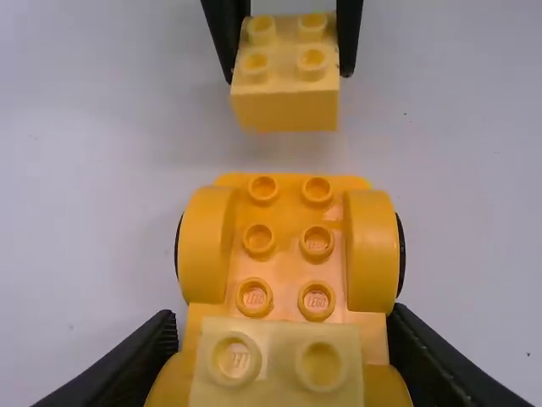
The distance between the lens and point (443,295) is 103 millimeters.
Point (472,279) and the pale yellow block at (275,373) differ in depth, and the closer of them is the pale yellow block at (275,373).
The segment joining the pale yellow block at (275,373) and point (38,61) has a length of 197 millimeters.
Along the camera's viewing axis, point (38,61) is 172 millimeters out.
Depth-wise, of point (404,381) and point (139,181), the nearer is point (404,381).
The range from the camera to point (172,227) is 121 millimeters.
